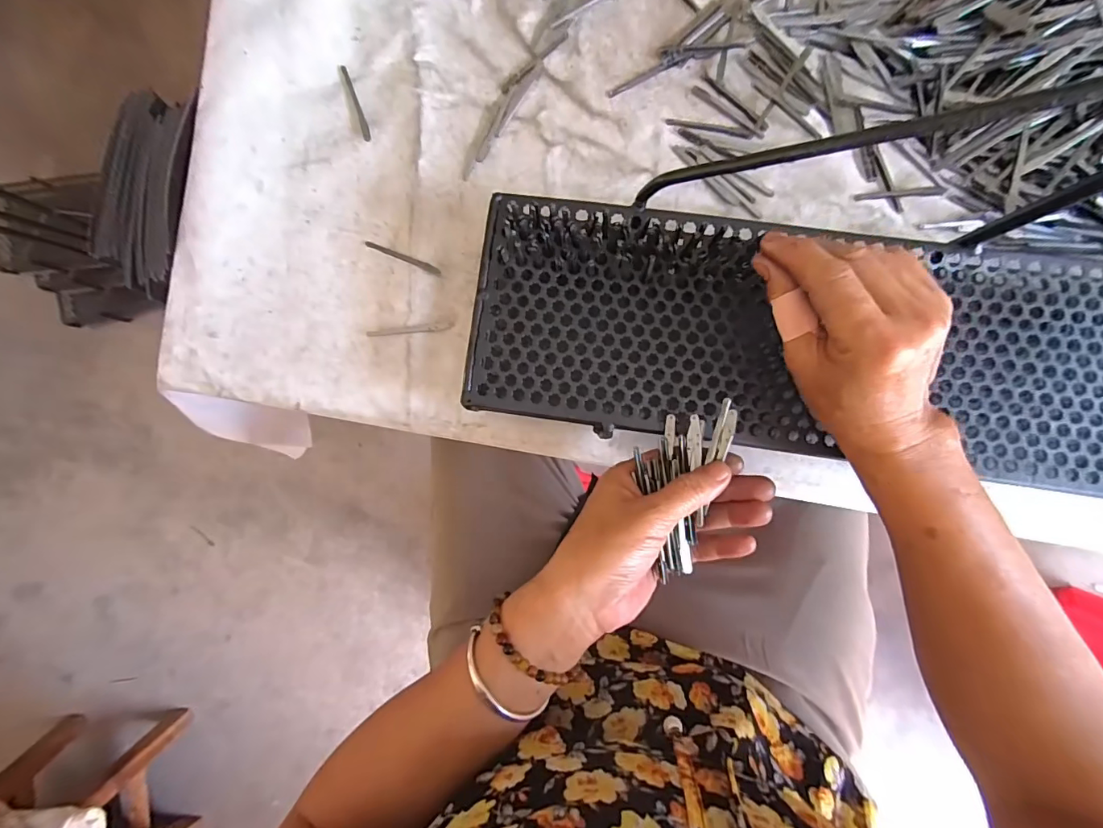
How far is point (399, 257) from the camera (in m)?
0.370
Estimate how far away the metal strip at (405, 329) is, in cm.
37.1
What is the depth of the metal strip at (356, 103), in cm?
38.5
